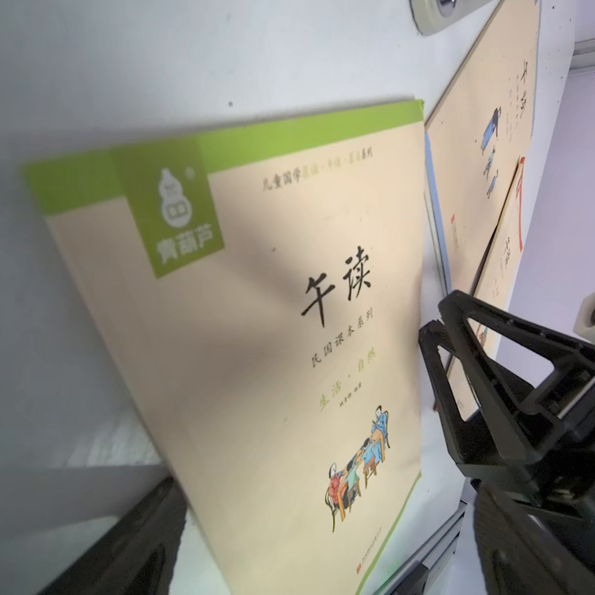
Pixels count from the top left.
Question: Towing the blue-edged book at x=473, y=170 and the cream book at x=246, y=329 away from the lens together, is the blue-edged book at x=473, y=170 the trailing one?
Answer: no

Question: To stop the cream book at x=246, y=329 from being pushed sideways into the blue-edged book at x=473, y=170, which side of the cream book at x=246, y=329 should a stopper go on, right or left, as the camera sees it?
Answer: right

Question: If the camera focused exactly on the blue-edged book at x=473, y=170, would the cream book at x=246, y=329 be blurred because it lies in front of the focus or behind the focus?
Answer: in front of the focus

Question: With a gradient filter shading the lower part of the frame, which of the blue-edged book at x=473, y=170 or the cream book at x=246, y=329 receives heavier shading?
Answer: the cream book

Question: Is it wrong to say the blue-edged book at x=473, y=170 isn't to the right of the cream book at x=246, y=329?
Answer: yes

